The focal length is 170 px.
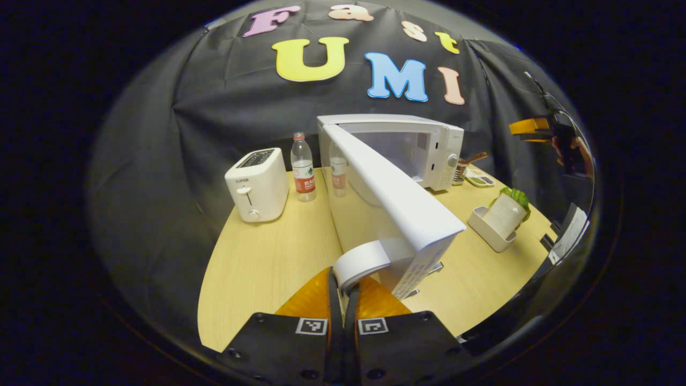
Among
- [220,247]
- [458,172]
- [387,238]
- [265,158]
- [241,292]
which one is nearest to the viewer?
[387,238]

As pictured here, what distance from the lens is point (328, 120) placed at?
42.2cm

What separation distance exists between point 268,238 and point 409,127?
0.496 m

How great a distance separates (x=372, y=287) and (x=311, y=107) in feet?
2.407

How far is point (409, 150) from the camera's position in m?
0.589

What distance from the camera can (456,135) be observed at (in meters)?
0.424

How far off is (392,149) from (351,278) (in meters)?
0.617

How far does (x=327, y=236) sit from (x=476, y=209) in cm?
45.6

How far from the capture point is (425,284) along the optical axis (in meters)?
0.268

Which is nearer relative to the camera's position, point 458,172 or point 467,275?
point 467,275

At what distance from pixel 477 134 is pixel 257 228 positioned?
54.75 inches

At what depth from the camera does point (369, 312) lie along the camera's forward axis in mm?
76

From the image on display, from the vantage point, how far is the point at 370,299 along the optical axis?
0.091 m

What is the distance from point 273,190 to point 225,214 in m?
0.593

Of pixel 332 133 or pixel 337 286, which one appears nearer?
pixel 337 286

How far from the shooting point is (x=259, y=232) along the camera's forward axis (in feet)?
1.342

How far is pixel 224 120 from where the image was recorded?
0.525 m

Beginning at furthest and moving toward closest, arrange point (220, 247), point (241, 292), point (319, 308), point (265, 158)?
point (265, 158), point (220, 247), point (241, 292), point (319, 308)

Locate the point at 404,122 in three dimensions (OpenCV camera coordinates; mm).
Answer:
(160, -221, 392)

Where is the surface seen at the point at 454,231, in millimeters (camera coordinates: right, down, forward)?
(59, 22, 77)

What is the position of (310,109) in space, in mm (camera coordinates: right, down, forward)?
(-141, -414, 626)

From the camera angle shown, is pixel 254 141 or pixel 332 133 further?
pixel 254 141

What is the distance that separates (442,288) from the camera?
253 mm
